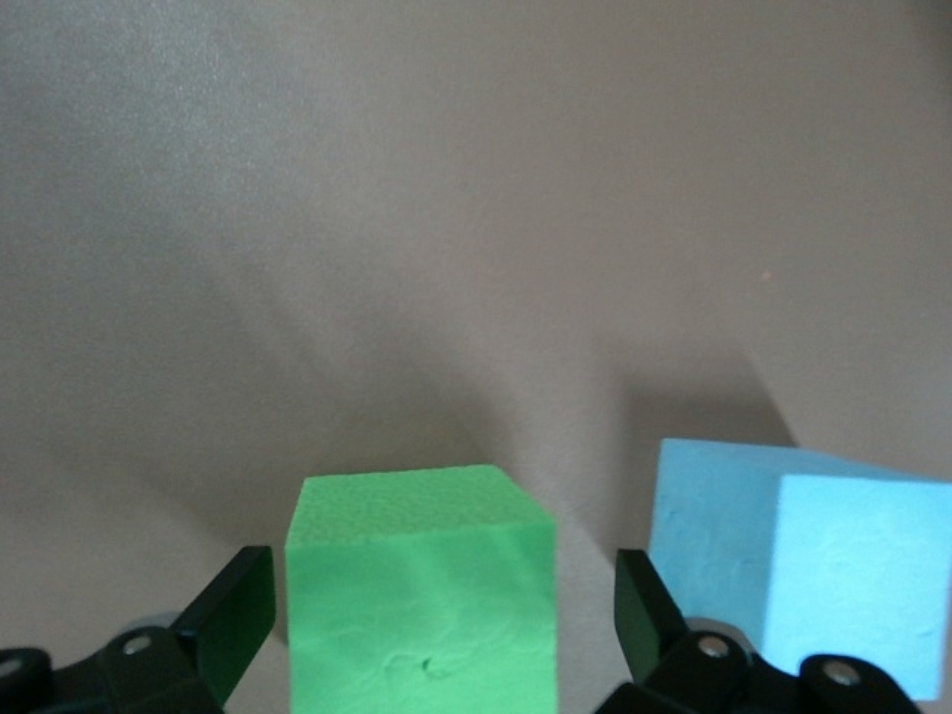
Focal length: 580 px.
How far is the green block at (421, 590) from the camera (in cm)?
12.3
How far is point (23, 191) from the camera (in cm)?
15.7
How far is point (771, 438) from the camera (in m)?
0.215
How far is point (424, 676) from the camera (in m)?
0.122
